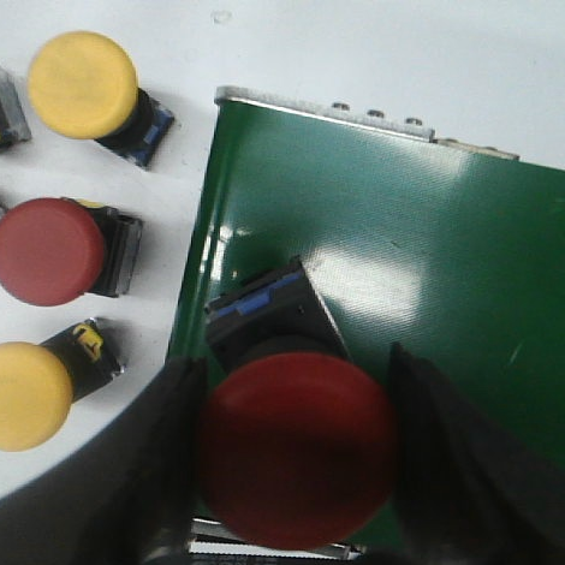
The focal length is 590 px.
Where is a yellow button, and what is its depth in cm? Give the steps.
Location: (83, 81)
Edges: (28, 84), (136, 84)
Span in the image = 136 - 28 = 108 px
True span ≈ 3.7 cm
Depth = focal length · true span / span in the image = 590 · 3.7 / 108 = 20.2 cm
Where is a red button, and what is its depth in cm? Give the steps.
Location: (48, 245)
Edges: (23, 203), (71, 300)
Span in the image = √((71 - 23)² + (300 - 203)²) = 108 px
True span ≈ 3.7 cm
Depth = focal length · true span / span in the image = 590 · 3.7 / 108 = 20.2 cm
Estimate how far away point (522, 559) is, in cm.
6.6
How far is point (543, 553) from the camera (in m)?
0.06
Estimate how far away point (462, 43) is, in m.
0.29
